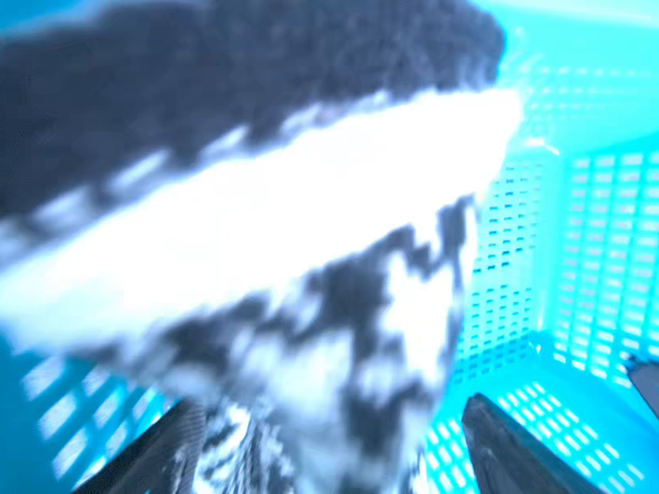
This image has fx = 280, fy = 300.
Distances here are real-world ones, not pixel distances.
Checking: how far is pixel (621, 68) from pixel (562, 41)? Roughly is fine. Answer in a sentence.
My estimate is 0.05 m.

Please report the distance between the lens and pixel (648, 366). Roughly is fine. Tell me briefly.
Roughly 0.20 m from the viewpoint.

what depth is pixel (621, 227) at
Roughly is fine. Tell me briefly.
Roughly 0.21 m.

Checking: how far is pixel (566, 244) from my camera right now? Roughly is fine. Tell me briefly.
Roughly 0.24 m from the viewpoint.

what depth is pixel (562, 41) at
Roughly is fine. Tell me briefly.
Roughly 0.08 m from the viewpoint.

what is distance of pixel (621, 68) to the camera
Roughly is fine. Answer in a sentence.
The camera is 0.11 m from pixel (621, 68).

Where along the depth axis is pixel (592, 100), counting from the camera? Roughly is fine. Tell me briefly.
0.13 m, roughly.

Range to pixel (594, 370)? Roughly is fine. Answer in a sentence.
It's about 0.24 m away.

